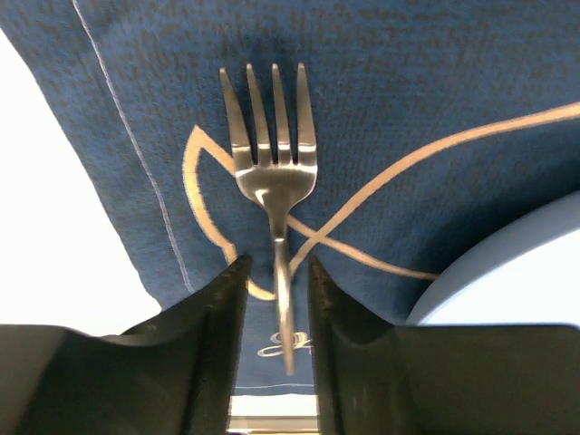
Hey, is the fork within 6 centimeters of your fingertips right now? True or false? True.
